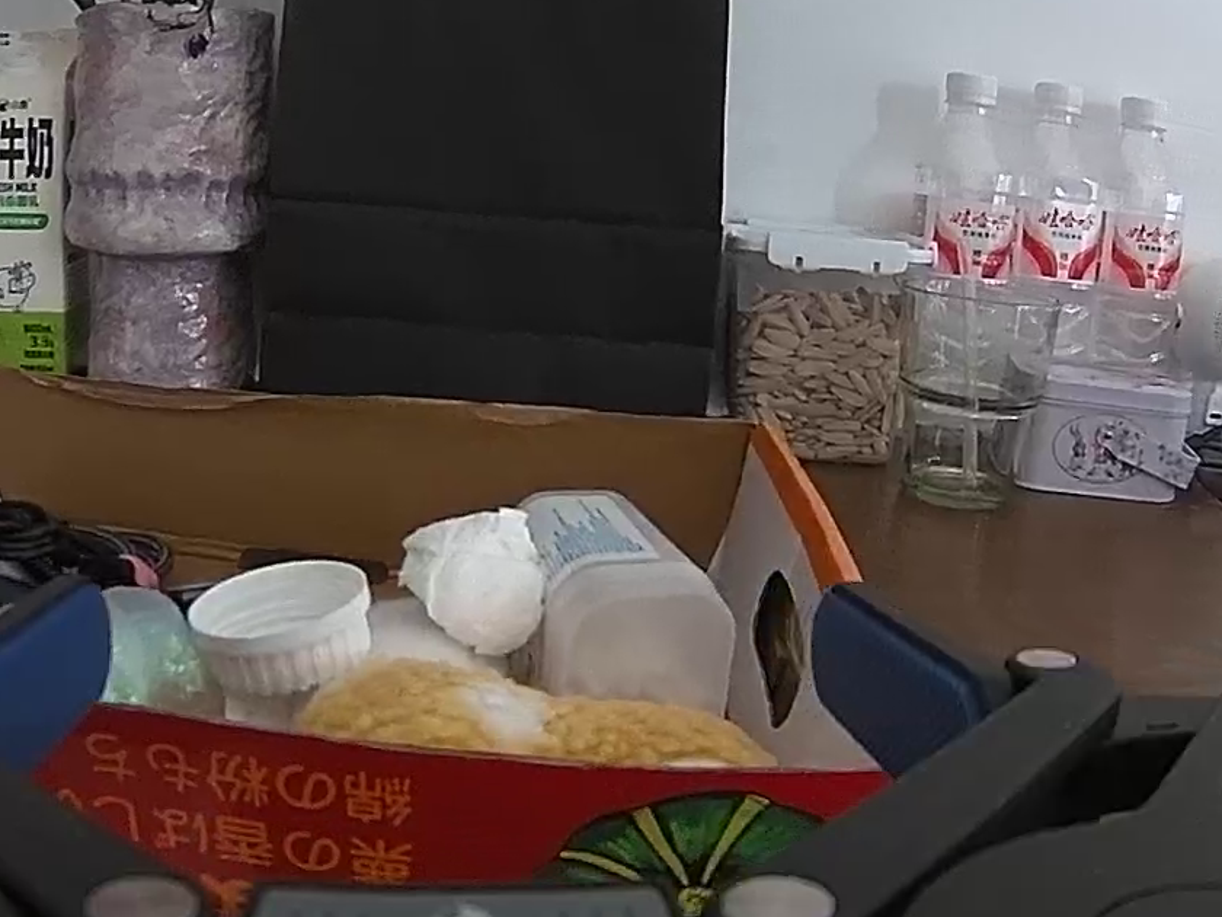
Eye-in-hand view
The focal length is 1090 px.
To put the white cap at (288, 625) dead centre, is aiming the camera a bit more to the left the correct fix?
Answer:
Yes
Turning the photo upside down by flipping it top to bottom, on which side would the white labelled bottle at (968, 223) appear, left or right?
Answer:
Right
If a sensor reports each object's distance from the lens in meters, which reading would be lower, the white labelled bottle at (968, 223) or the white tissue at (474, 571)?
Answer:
The white tissue
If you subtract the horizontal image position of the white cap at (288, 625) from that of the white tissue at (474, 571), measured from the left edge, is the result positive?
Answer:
Yes
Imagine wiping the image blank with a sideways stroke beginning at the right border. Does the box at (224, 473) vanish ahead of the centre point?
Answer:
No
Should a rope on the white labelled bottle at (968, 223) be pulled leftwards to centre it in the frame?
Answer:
Yes
